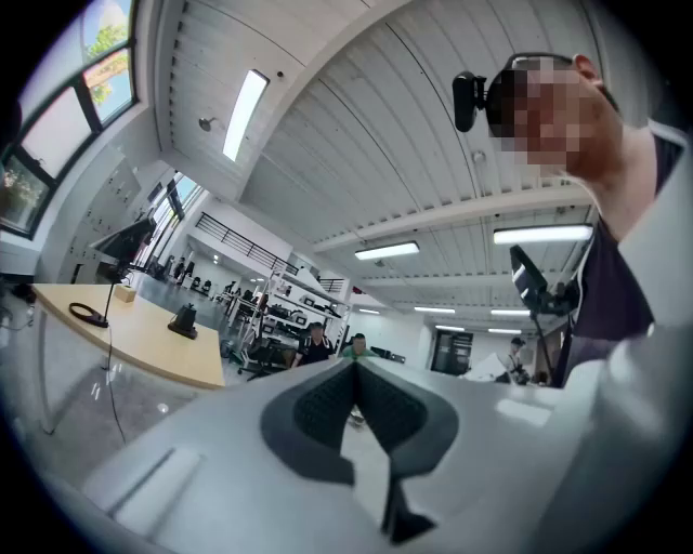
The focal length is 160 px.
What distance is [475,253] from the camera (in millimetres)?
2298

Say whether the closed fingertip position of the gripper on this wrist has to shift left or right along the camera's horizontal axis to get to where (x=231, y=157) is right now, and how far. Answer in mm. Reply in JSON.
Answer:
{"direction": "left", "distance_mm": 1433}

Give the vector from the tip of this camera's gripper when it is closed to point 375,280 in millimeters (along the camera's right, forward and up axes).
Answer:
(696, 4485, -75)

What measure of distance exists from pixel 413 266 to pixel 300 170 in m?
2.751

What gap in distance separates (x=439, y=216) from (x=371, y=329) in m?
5.216

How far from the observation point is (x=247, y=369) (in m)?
2.015

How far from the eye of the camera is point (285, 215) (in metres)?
2.991

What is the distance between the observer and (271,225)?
3177 mm

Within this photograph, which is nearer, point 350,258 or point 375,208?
point 375,208

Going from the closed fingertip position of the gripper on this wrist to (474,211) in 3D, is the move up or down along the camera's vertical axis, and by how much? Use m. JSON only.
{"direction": "up", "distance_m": 0.764}

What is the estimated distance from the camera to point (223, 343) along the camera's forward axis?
7.523ft

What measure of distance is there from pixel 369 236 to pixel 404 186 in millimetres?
968

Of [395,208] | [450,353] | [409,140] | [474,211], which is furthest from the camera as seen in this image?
[450,353]

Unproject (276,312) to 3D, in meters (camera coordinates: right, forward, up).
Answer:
(-1.373, 2.854, -0.670)

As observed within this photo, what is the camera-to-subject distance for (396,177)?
1653 mm

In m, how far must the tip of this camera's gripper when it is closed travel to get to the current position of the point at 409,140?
1.808

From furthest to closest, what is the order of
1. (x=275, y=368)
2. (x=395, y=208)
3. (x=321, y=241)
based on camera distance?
1. (x=321, y=241)
2. (x=275, y=368)
3. (x=395, y=208)

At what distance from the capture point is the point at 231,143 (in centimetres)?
124.5

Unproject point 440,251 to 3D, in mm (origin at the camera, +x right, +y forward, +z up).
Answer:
(1545, 2594, 427)

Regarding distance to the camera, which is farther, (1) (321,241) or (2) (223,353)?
(1) (321,241)

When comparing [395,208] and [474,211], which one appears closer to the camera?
[474,211]

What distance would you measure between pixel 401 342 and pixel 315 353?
4.229 meters

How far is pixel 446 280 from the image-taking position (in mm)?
3246

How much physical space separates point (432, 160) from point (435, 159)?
0.113 feet

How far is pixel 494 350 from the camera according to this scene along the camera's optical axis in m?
4.272

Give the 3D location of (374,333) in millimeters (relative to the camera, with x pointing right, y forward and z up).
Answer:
(911, 6052, -2220)

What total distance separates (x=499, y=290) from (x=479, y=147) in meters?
3.329
